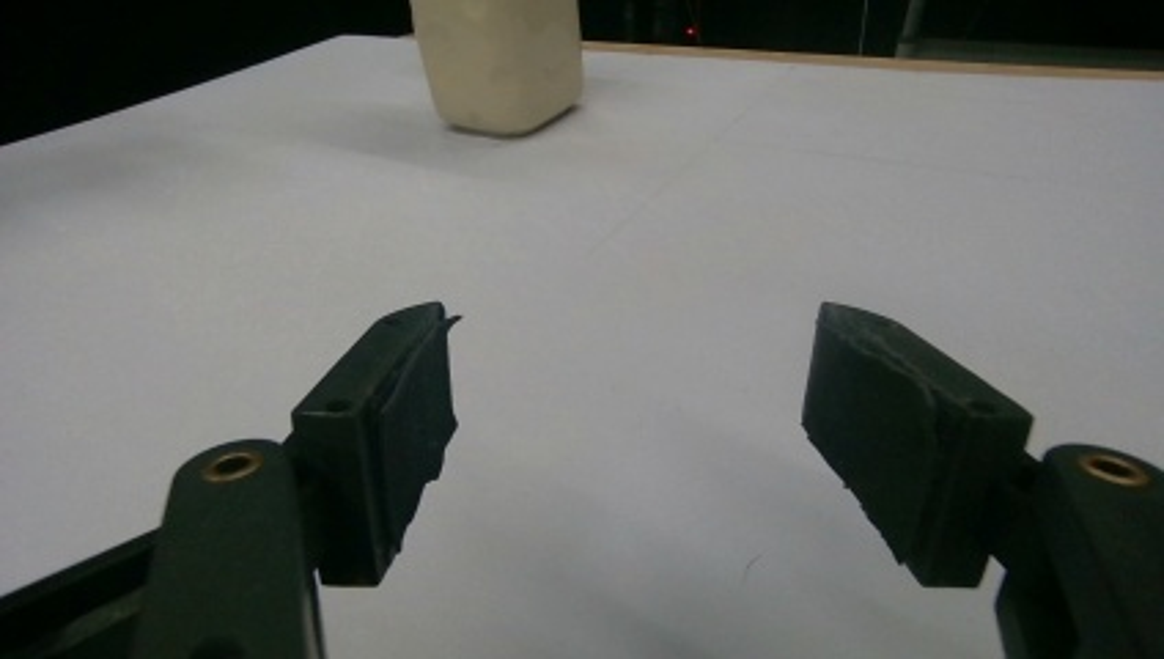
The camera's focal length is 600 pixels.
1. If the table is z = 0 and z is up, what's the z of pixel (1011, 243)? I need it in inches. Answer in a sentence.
Relative to the table, the height of pixel (1011, 243) is 0.0 inches.
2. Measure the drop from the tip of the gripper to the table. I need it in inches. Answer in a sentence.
To bring its tips level with the table, the hand must descend 2.1 inches.
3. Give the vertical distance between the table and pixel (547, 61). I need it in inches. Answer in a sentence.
Pixel (547, 61) is 1.5 inches above the table.
